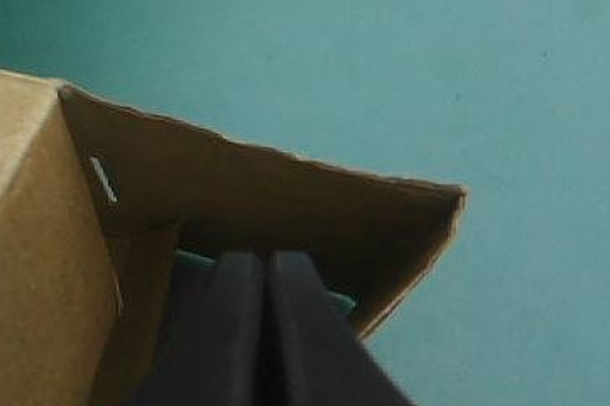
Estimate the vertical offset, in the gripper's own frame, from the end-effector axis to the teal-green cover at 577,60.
It's 2.6 inches down.
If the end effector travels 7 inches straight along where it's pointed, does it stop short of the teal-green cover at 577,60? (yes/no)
yes
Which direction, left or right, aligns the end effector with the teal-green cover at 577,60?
Right, as far as I can tell.
